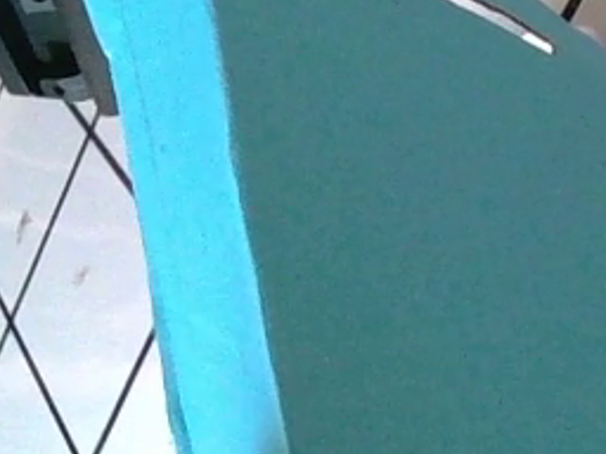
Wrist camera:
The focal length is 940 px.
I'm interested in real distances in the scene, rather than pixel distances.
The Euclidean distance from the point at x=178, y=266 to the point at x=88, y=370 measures 0.298 meters.
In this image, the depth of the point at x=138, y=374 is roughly 0.365 meters.
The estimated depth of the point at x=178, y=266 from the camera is 0.110 meters.
